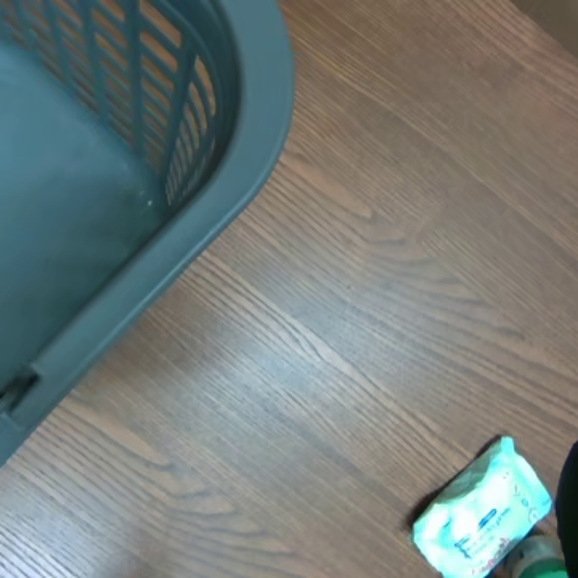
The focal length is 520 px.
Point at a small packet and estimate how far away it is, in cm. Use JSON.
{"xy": [490, 506], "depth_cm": 44.8}
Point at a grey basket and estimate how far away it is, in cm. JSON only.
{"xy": [2, 151], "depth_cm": 43.5}
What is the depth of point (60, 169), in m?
0.440
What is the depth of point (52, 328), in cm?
43.1
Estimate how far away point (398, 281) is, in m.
0.477
